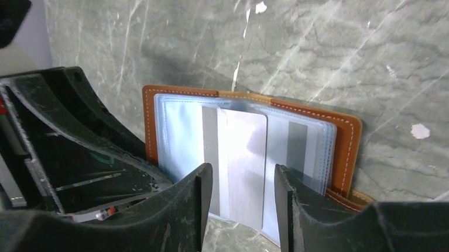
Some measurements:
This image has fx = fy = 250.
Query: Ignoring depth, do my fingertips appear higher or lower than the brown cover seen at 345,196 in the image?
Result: higher
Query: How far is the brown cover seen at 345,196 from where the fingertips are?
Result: 0.059 meters
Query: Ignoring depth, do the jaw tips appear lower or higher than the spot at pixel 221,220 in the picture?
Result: higher
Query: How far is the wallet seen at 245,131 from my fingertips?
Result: 0.027 meters
